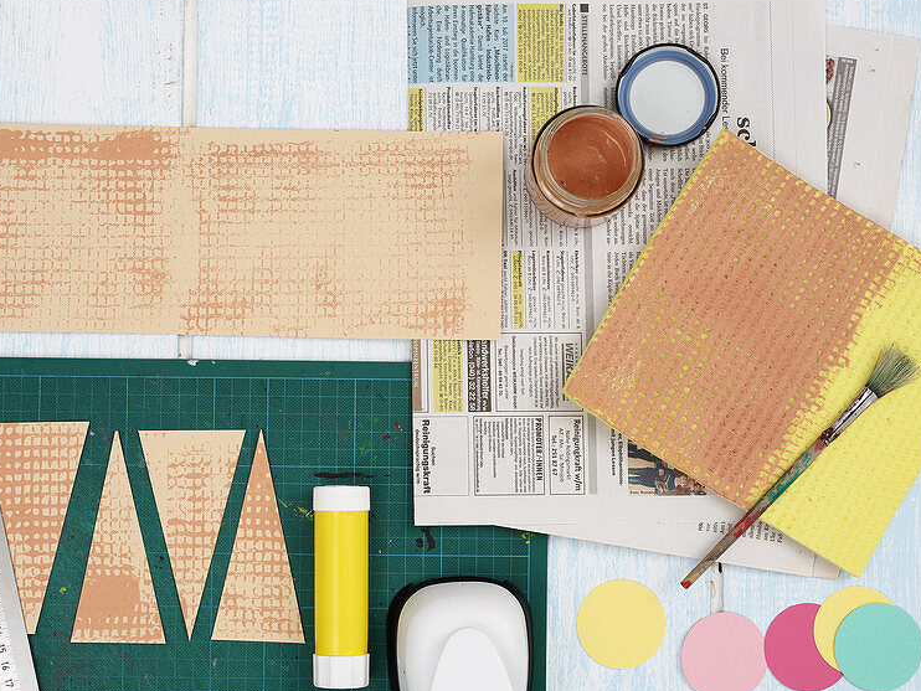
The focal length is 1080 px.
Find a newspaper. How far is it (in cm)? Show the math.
Pixel: (848, 180)
Edges: (696, 556), (885, 36)
Apparent size = √((885 - 696)² + (556 - 36)²) = 553 px
Actual size ≈ 32.5 cm
Depth = focal length × actual size / apparent size = 1080 × 32.5 / 553 = 63.5 cm
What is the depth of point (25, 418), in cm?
62.7
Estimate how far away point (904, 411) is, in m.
0.622
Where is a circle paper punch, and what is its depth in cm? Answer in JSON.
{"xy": [463, 685], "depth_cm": 54.5}
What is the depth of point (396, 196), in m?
0.627
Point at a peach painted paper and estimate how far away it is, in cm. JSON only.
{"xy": [783, 349], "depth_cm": 62.0}
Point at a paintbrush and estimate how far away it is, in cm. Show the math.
Pixel: (874, 390)
Edges: (683, 583), (906, 354)
Apparent size = √((906 - 683)² + (583 - 354)²) = 320 px
Actual size ≈ 18.2 cm
Depth = focal length × actual size / apparent size = 1080 × 18.2 / 320 = 61.4 cm
